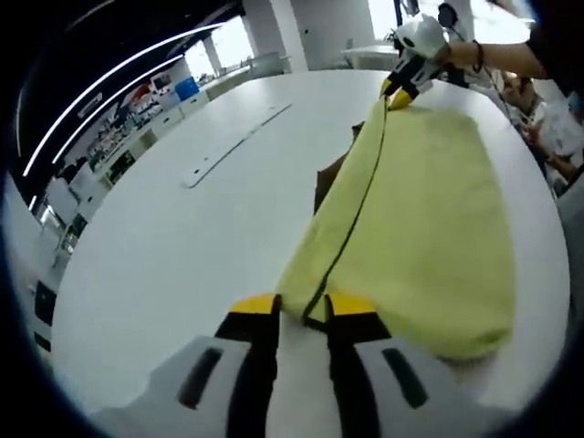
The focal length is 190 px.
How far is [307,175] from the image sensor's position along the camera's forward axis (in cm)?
21.5

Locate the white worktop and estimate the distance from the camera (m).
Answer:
(182, 246), 0.192 m

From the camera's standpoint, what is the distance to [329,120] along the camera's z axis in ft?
0.970

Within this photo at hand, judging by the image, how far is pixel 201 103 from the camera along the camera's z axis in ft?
5.941

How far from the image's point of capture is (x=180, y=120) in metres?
1.685

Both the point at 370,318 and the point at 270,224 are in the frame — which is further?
the point at 270,224

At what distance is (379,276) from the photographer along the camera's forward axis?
0.116 metres

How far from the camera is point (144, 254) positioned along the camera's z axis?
20.1 centimetres

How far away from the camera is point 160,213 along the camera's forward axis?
24.8 centimetres

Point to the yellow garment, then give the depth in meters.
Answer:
(429, 219), 0.137 meters

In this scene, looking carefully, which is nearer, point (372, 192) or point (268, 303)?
point (268, 303)

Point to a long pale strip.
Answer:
[233,146]

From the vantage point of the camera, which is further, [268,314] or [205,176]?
[205,176]

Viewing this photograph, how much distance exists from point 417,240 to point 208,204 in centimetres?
23.1

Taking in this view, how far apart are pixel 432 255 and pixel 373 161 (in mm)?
116

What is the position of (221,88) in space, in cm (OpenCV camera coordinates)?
(-114.6, -183.3, 218.8)

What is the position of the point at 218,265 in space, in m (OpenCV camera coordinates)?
(-0.077, 0.048, 0.165)

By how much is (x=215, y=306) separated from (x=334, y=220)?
123 millimetres

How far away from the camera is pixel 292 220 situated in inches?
7.07

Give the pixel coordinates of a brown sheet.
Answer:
(329,178)

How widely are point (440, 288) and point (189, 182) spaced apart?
0.347 metres
